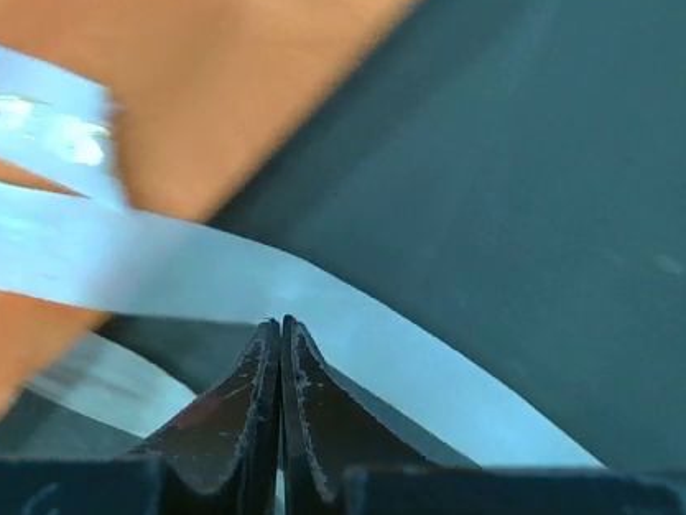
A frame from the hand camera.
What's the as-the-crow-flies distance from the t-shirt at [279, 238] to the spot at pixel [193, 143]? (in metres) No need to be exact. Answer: not in view
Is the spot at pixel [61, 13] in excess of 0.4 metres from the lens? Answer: no
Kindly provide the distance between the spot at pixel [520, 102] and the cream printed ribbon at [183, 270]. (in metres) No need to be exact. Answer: about 0.12 metres
